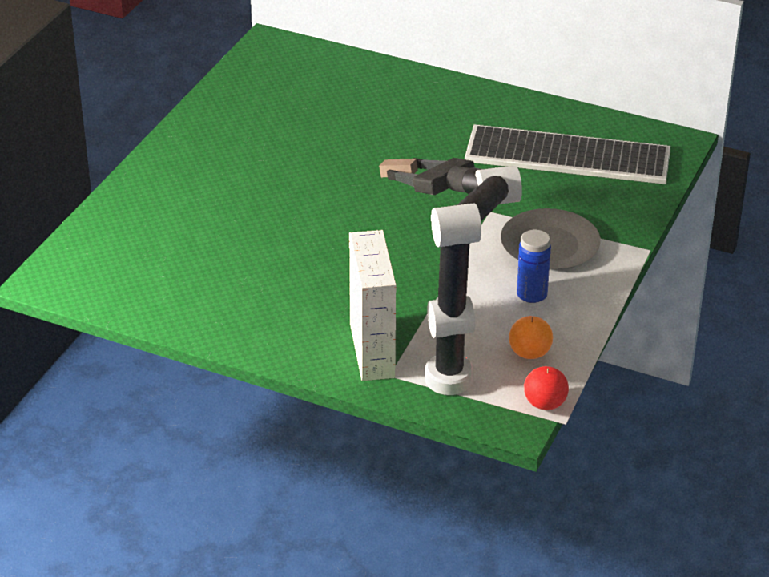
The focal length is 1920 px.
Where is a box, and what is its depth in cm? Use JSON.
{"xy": [372, 304], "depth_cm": 348.6}
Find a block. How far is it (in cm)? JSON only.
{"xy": [399, 166], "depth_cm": 379.5}
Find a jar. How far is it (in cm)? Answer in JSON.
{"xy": [533, 266], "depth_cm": 371.6}
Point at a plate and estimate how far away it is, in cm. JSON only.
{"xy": [563, 232], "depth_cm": 395.4}
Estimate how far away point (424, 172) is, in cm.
371.4
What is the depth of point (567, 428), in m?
4.58
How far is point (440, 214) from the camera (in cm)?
332.4
